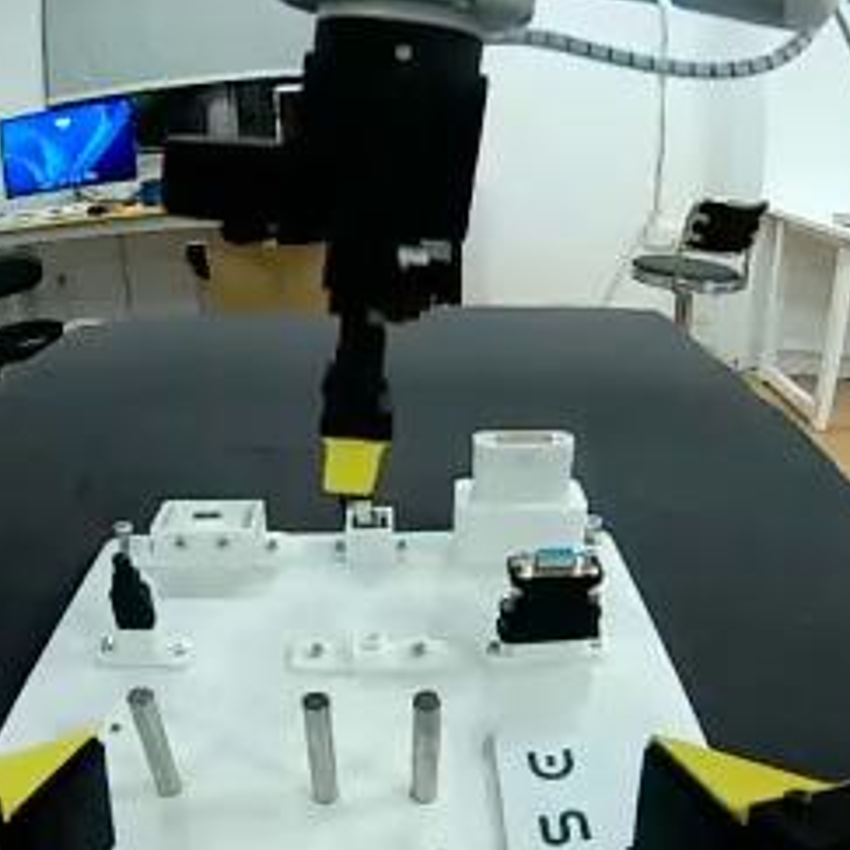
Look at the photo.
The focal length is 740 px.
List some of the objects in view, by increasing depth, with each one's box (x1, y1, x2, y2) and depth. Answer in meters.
- metal peg: [301, 693, 339, 805]; 0.193 m
- metal peg: [126, 686, 182, 798]; 0.196 m
- computer monitor: [0, 94, 140, 199]; 2.574 m

